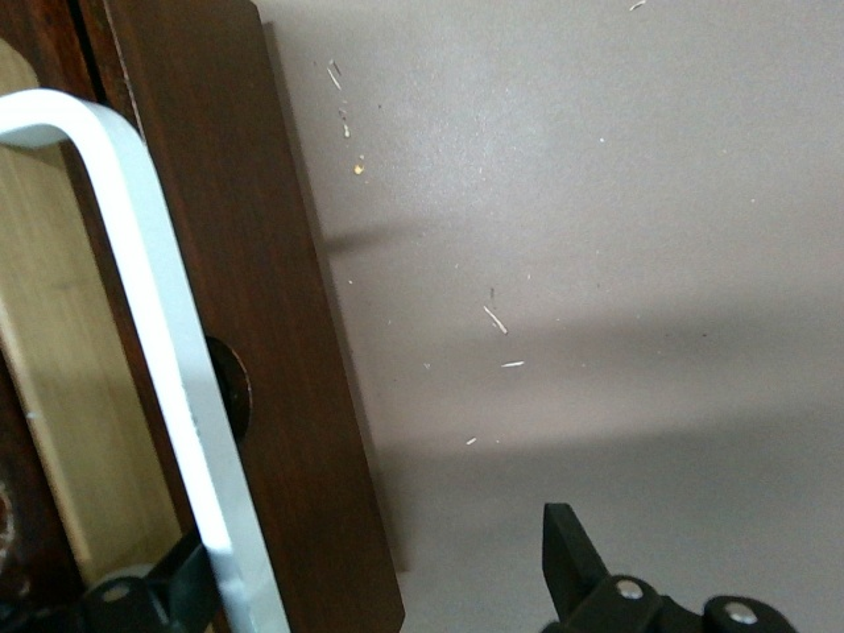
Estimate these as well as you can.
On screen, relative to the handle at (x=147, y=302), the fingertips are lower.
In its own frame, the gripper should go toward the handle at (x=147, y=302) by 5.2cm left and 7.1cm up.
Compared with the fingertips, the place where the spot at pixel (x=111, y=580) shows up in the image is lower.
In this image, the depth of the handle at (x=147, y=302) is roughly 11.3cm.
